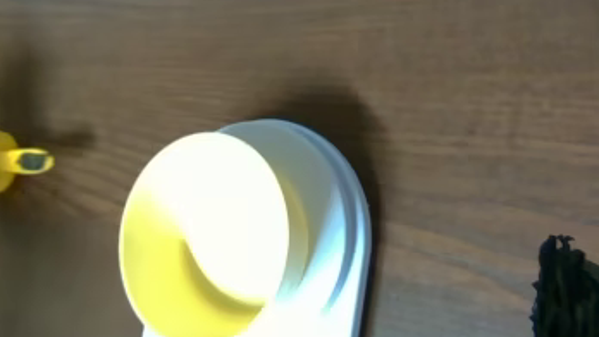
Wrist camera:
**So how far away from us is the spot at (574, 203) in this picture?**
roughly 12.0 inches

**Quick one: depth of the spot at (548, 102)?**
roughly 12.6 inches

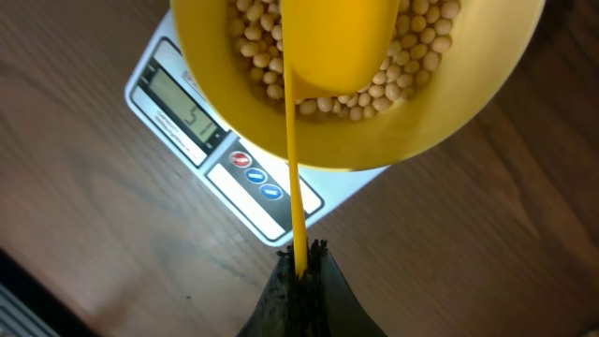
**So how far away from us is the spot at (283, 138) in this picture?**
roughly 5.0 inches

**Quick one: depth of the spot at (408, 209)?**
roughly 7.8 inches

